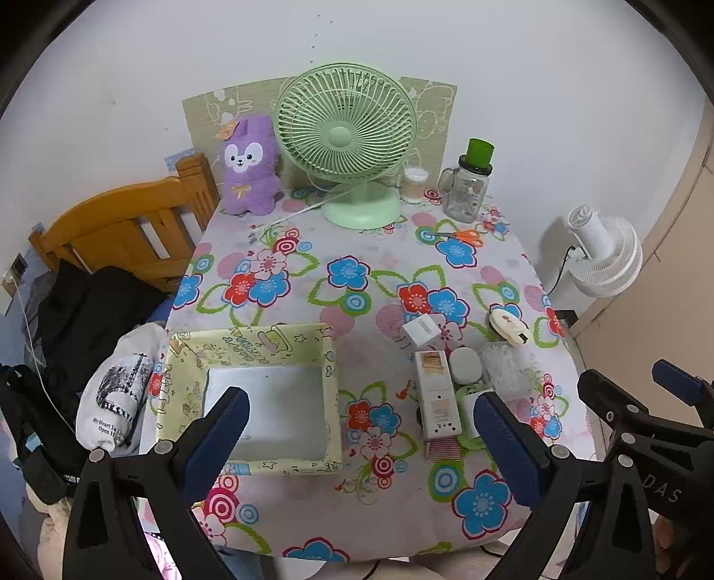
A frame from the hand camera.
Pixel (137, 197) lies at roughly 0.505 m from the camera.
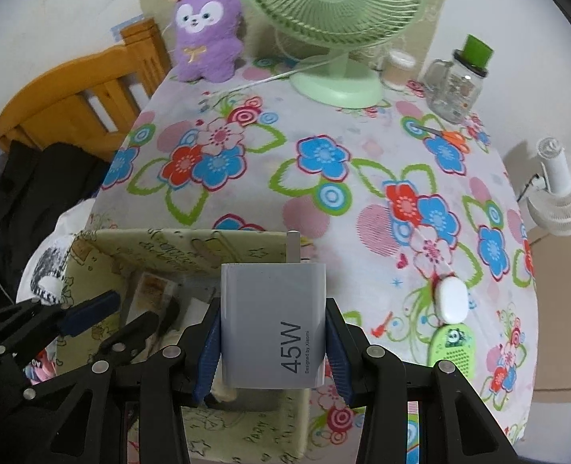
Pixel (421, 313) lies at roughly 0.233 m from the camera.
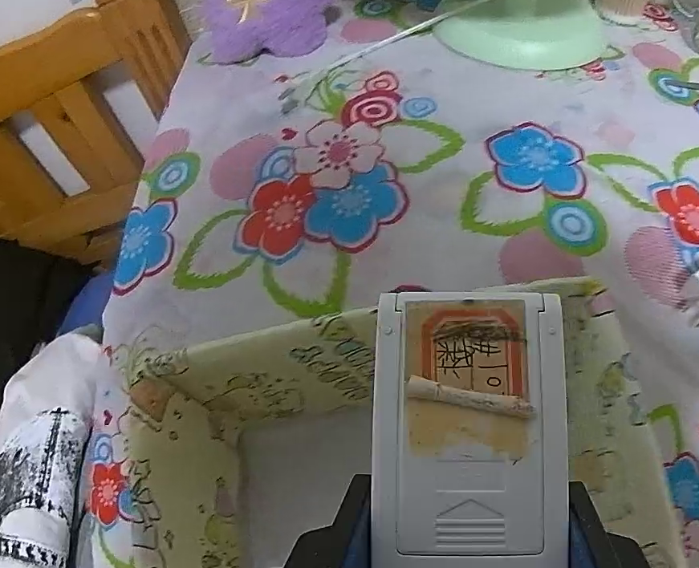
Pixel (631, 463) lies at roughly 0.147 m from the camera.
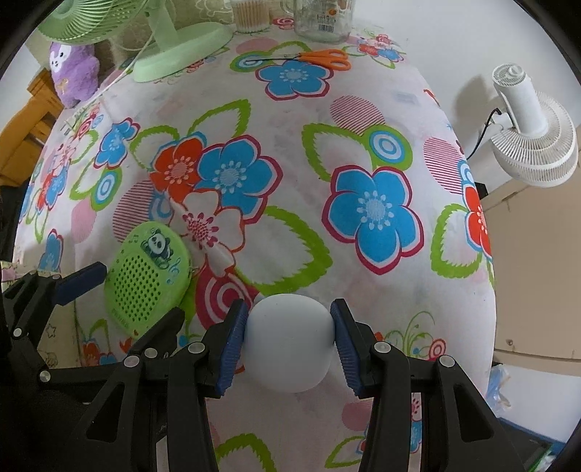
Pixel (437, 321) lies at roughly 0.138 m from the camera.
